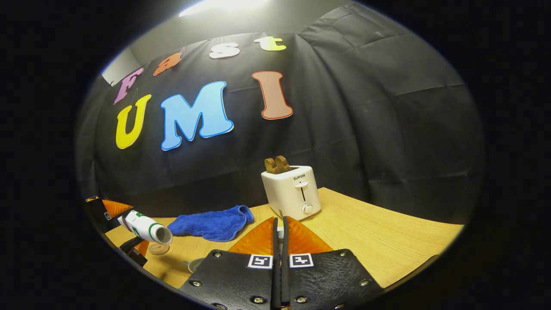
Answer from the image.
camera proximity the surface at (x=171, y=218) vs the toaster seen at (x=292, y=191): The toaster seen at (x=292, y=191).
the surface at (x=244, y=157) depth (from camera): 22 inches.
camera-to-surface at (x=238, y=154) distance: 22 inches.
depth of the surface at (x=216, y=106): 21 inches.
spatial distance the surface at (x=202, y=243) to the toaster seen at (x=292, y=191): 12 inches.
closer to viewer the surface at (x=202, y=243) vs the surface at (x=185, y=179): The surface at (x=202, y=243).
